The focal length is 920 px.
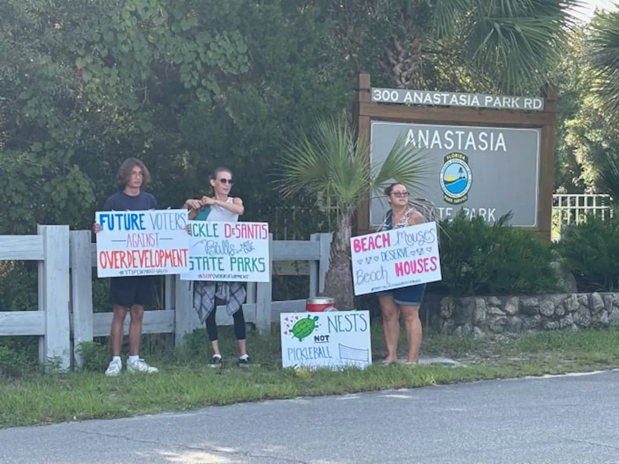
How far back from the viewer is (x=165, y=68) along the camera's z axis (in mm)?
10430

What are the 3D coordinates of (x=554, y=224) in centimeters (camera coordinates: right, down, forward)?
(582, -18, 2194)

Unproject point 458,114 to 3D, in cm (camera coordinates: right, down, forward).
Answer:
(187, -147, 1157)

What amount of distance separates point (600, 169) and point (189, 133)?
656 centimetres

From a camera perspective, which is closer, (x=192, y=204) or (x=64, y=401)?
(x=64, y=401)

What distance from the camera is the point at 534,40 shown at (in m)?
11.3

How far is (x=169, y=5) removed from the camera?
381 inches

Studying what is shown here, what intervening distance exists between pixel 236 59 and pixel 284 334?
3234 mm

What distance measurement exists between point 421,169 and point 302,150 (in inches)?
67.5

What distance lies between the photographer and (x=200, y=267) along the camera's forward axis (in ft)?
28.7

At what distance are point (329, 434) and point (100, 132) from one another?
5.39 m

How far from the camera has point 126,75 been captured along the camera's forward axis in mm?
9531

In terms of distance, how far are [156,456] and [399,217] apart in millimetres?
4032

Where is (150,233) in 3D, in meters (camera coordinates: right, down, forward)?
(-1.47, 0.02, 8.55)

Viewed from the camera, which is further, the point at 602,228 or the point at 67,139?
the point at 602,228

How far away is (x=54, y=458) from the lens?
18.6 ft

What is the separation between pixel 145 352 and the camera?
9328mm

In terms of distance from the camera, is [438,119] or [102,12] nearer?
[102,12]

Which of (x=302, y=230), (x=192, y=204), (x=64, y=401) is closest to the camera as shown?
(x=64, y=401)

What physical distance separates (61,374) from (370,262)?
3.05m

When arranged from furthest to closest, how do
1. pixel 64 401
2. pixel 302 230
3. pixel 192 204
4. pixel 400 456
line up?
pixel 302 230 > pixel 192 204 > pixel 64 401 > pixel 400 456

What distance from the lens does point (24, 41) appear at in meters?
9.05

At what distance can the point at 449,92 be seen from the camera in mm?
12609
